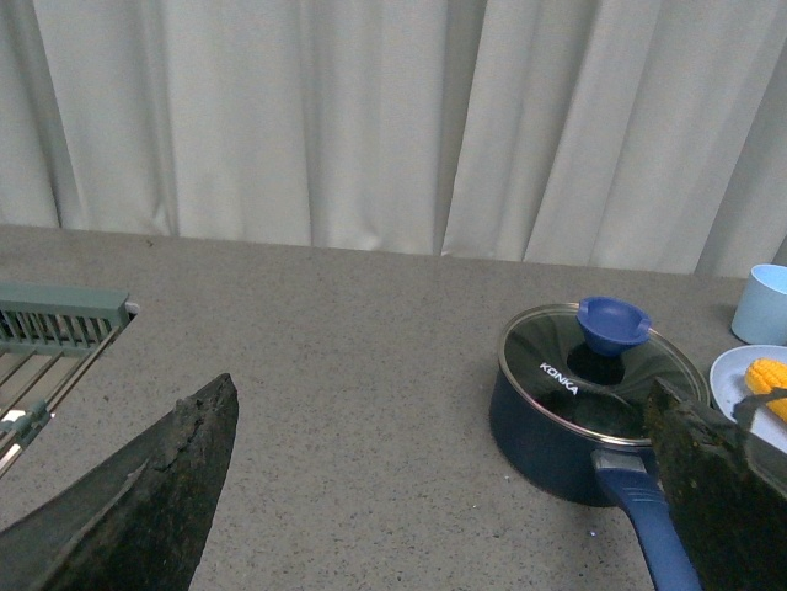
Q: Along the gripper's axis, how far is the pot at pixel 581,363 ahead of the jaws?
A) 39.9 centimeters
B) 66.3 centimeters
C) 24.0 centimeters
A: C
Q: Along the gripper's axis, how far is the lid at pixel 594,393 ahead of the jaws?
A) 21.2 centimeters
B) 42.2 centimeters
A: A
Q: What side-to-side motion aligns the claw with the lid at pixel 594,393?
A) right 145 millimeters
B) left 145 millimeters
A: A
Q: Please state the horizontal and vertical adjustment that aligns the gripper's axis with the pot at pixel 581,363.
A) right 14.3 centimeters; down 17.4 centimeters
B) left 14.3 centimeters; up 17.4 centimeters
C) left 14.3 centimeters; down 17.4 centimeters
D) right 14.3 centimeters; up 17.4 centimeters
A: A
